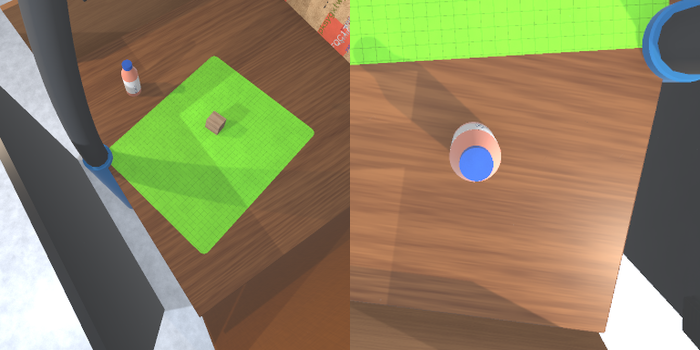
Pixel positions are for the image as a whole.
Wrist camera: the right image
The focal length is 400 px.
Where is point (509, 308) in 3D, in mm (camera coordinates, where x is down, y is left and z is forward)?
(169, 22, 529)

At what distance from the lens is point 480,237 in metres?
0.502

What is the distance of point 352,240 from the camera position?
47.9cm

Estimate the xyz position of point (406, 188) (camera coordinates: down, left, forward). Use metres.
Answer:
(0.016, 0.142, 0.474)

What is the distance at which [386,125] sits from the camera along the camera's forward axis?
0.454 metres

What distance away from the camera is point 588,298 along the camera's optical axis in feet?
1.775

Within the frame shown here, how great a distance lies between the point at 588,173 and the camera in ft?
1.651

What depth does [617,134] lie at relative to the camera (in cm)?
49.7

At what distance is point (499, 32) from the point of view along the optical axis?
0.449 metres

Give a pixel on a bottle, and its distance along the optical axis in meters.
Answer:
[474, 152], 0.348 meters

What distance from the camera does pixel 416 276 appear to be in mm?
501
